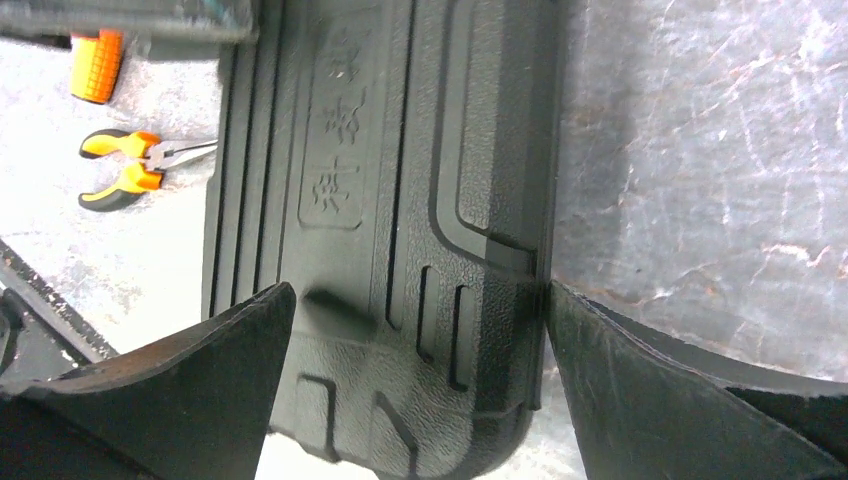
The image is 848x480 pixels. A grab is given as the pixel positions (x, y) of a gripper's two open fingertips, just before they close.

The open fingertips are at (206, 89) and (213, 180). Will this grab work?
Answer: No

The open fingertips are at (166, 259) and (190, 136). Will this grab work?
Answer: No

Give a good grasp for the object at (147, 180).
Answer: [[144, 124], [151, 207]]

